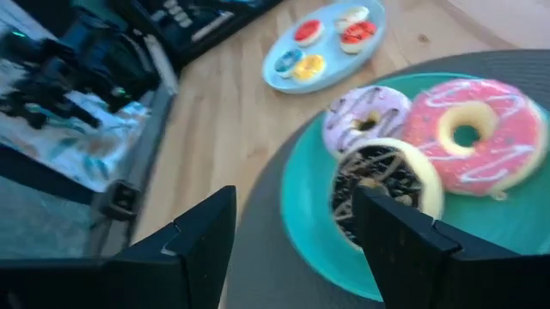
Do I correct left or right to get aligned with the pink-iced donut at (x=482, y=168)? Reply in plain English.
To reach the pink-iced donut at (x=482, y=168), the hand has to go right.
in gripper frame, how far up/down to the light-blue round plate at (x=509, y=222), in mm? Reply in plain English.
The TCP, moving up or down in the gripper's own frame to center on the light-blue round plate at (x=509, y=222), needs to go 45 mm down.
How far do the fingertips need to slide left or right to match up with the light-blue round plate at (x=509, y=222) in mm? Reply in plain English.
The off-center distance of the light-blue round plate at (x=509, y=222) from the gripper centerline is 136 mm to the right.
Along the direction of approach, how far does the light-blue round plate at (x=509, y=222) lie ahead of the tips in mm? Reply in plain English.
Depth-wise, along the approach, the light-blue round plate at (x=509, y=222) lies in front of the fingers by 52 mm.
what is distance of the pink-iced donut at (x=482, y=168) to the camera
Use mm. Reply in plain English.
From the lens, the pink-iced donut at (x=482, y=168) is about 176 mm away.
